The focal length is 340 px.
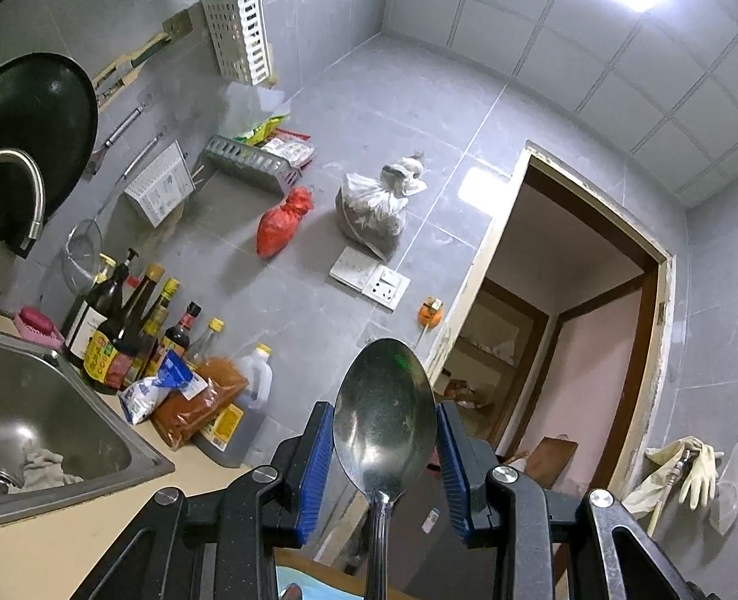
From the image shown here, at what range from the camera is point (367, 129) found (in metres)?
0.919

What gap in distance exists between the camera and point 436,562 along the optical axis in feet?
2.874

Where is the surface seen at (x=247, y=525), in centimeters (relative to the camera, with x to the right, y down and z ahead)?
(-2.8, 5.0, 5.9)

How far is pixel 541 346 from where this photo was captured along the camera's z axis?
6.609 feet

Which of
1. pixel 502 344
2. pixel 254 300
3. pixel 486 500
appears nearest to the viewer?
pixel 486 500

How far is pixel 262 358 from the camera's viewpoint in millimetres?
640

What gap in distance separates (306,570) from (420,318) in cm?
56.6

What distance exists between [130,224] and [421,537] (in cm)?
134.1

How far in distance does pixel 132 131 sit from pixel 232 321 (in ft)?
1.619

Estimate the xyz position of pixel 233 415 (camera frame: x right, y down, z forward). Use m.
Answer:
(-0.256, 0.212, 0.566)

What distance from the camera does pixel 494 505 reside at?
0.236 feet

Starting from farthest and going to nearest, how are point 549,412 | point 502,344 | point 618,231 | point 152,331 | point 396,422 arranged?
point 502,344 > point 549,412 > point 618,231 > point 152,331 > point 396,422

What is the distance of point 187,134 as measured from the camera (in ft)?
2.142

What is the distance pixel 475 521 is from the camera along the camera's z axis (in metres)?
0.066

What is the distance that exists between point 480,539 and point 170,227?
0.907 metres

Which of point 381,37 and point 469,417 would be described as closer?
point 381,37

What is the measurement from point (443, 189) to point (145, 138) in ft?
2.485

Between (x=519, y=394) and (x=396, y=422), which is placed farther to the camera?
(x=519, y=394)

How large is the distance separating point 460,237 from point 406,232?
0.141 metres

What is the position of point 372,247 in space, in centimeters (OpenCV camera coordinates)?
(0.8, -12.0, 76.4)

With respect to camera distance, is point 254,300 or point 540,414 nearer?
point 254,300

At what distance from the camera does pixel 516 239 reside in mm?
2013

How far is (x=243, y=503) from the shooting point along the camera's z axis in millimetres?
67
